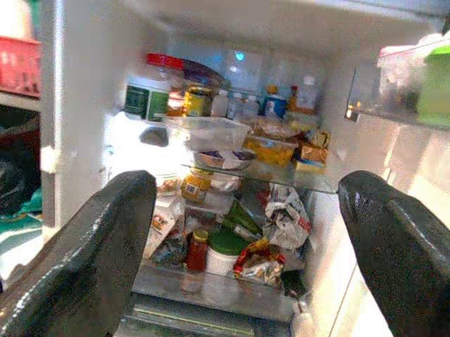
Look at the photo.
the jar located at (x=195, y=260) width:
39 mm.
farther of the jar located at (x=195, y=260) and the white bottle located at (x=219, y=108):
The white bottle.
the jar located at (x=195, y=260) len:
95 mm.
